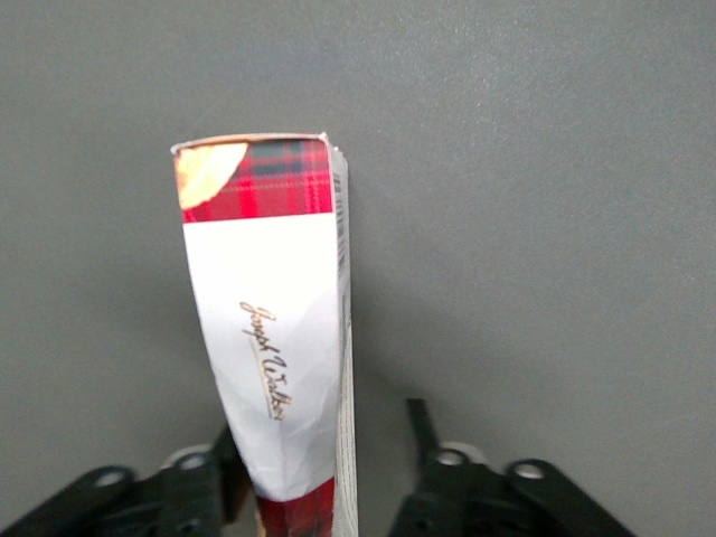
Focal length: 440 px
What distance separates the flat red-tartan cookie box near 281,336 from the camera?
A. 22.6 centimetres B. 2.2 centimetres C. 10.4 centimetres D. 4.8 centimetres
C
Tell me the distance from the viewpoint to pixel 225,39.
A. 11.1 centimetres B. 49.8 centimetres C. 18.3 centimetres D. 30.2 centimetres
C
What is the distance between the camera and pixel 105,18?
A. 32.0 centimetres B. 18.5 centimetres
B
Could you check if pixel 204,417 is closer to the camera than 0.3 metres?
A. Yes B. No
A
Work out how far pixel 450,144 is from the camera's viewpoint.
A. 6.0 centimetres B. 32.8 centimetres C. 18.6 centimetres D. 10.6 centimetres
C
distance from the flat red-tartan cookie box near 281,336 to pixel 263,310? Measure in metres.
0.008 metres
